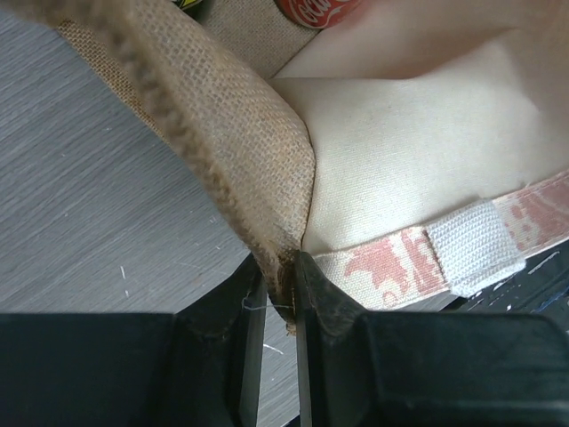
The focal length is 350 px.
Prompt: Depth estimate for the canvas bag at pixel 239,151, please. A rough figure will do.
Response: It's roughly 13cm from the lens.

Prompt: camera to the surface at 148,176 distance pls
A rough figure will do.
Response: I'd say 26cm.

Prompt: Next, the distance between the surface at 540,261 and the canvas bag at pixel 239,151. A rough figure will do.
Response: Just about 35cm.

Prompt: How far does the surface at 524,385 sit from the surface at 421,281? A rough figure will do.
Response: approx 19cm

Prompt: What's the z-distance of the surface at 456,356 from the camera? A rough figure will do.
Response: 3cm from the camera.

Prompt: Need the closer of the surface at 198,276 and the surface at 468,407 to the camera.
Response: I'd say the surface at 468,407.

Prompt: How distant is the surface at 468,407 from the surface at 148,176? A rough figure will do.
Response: Close to 26cm.

